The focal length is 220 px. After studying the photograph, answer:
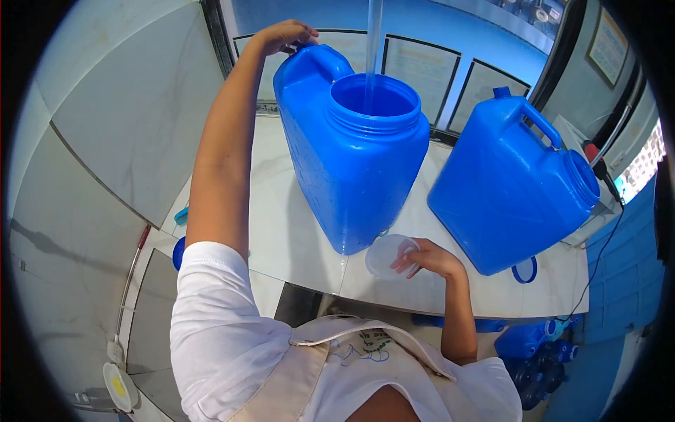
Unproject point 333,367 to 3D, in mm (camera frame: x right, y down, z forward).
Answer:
(-10, 166, 185)

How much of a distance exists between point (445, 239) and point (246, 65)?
2.048 feet

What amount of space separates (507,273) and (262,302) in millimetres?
729

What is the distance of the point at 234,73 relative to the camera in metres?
0.221

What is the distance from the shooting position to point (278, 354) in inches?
6.08

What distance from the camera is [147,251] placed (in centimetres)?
52.9

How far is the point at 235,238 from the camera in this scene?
0.185 metres

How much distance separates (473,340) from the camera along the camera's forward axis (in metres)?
0.302

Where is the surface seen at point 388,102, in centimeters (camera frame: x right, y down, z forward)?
(6.3, -15.0, 26.8)

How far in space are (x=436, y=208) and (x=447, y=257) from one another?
0.265 metres

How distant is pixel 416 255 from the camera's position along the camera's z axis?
37.6 cm

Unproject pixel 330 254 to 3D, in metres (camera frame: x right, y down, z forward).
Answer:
(-0.032, 0.118, 0.571)

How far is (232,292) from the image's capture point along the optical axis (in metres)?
0.152

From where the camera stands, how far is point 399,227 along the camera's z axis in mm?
607

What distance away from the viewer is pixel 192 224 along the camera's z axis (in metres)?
0.171
